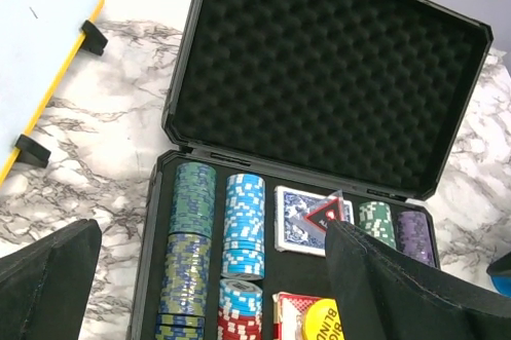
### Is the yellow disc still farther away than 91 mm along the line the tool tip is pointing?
no

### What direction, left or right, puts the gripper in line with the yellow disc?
right

